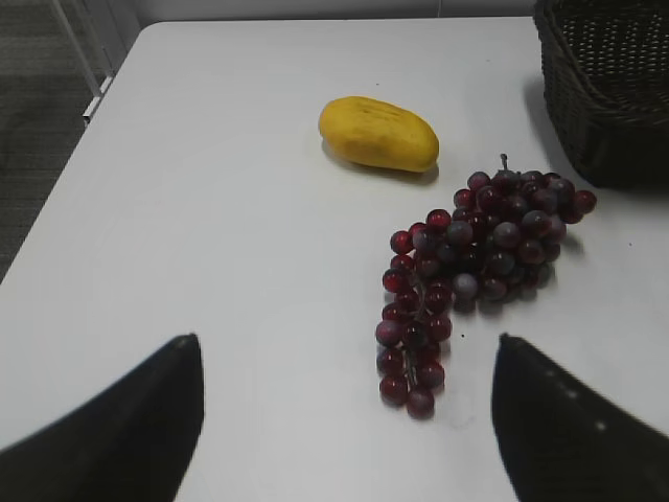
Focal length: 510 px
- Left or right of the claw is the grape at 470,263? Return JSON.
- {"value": "right"}
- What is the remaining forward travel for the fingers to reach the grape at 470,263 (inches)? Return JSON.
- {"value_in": 9.6}
